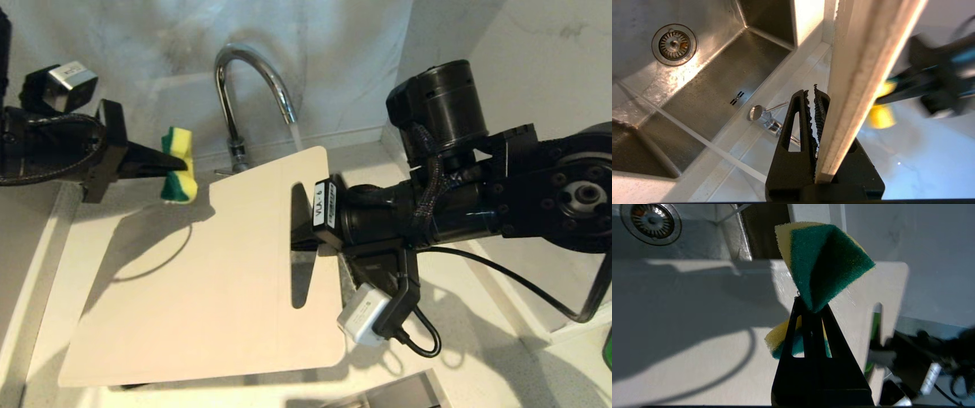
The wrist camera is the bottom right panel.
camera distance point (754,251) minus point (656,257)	0.18 m
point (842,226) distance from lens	0.58 m
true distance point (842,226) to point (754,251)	0.31 m
